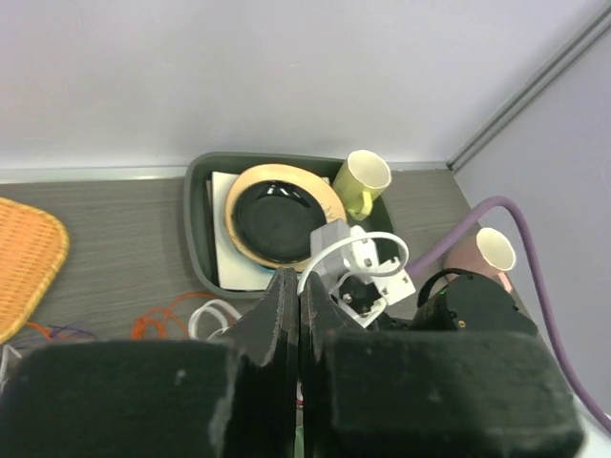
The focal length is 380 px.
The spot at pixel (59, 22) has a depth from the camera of 40.4 cm.
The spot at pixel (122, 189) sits 58.7 cm from the camera.
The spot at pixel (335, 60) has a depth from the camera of 56.2 cm.
